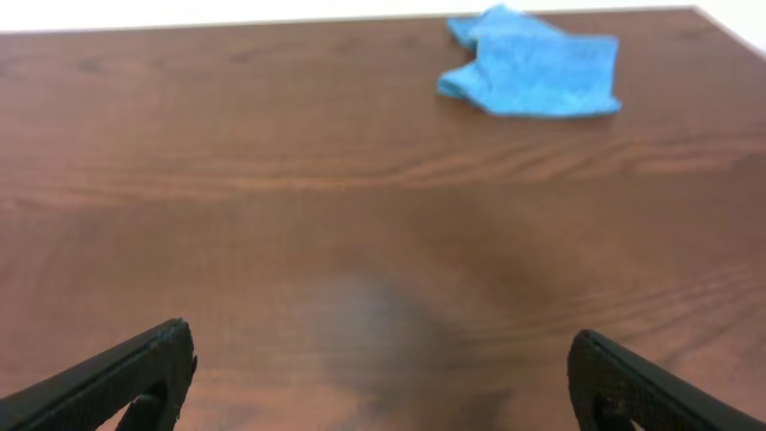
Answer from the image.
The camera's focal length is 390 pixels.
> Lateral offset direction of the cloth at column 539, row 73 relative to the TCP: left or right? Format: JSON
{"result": "right"}
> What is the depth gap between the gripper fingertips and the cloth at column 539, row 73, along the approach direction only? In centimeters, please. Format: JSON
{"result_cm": 38.6}
